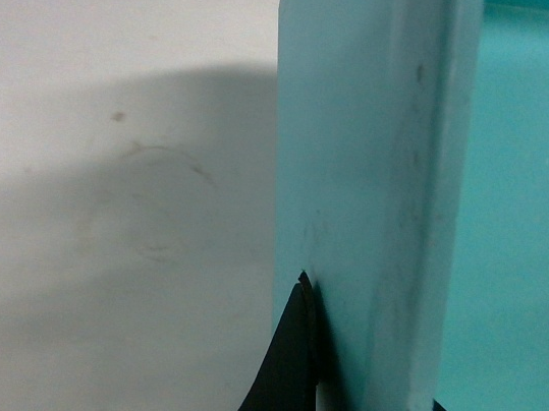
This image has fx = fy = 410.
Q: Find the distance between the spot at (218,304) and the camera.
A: 21.8 cm.
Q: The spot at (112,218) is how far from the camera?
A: 21.2 cm.
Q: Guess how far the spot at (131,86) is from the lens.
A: 21.5 cm.
